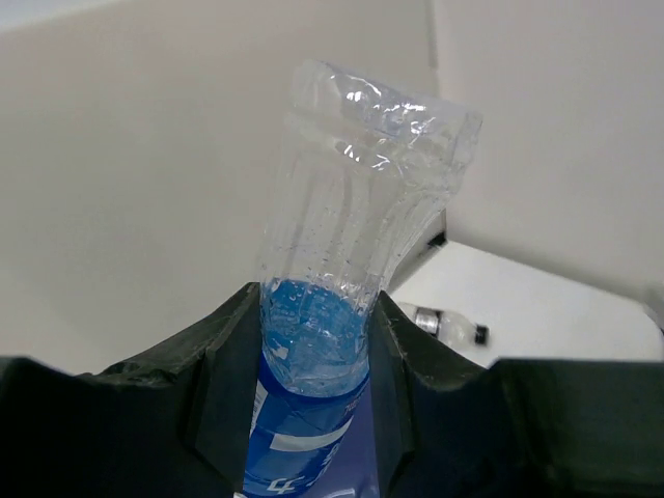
The camera depth at the point at (209, 101) is 47 centimeters.
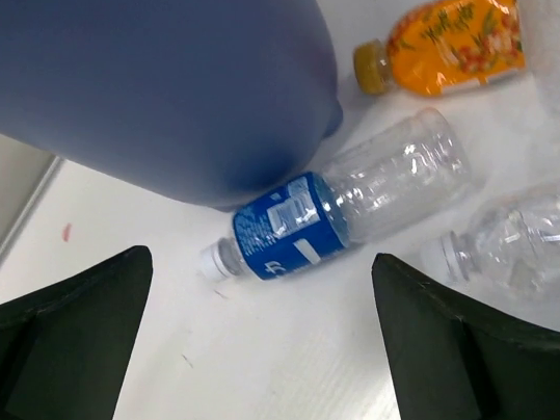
The camera depth at the point at (308, 258) is 29 centimeters.
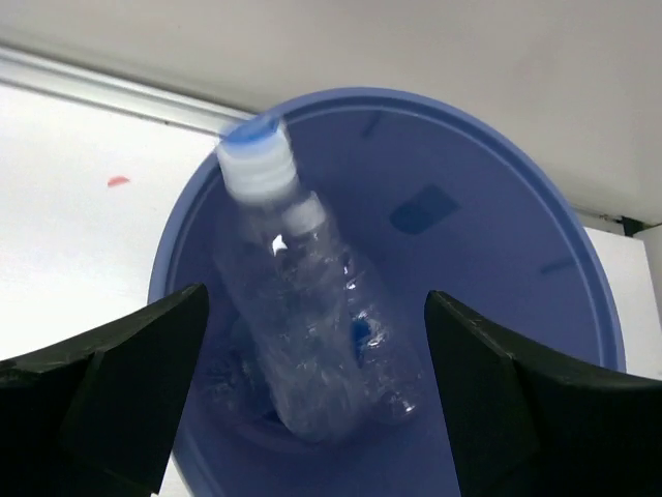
The camera depth at the point at (453, 32) is 38 centimeters.
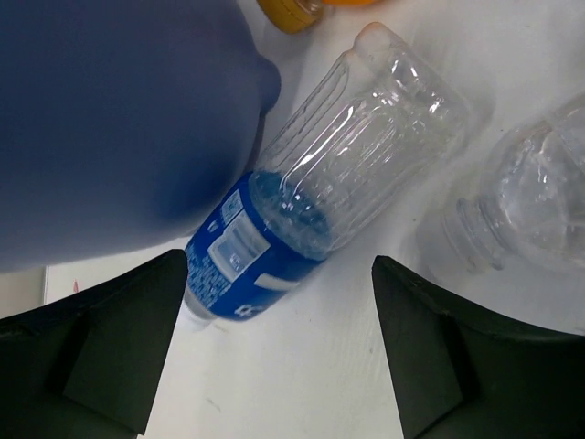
The camera depth at the point at (529, 80) is 16 centimeters.
